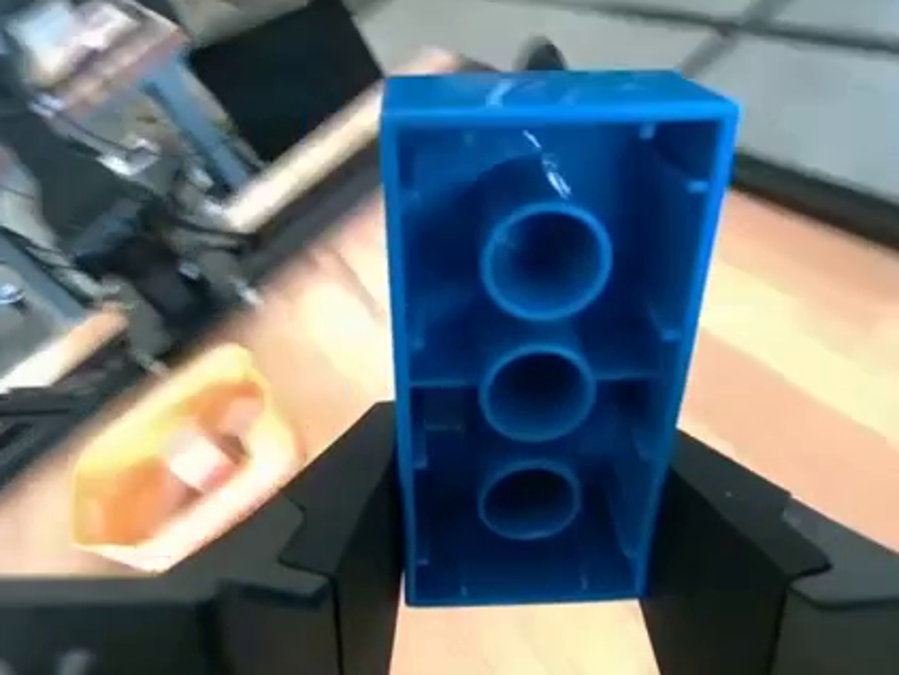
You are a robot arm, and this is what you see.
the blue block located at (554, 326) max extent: 6.6 cm
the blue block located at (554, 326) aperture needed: 3.2 cm
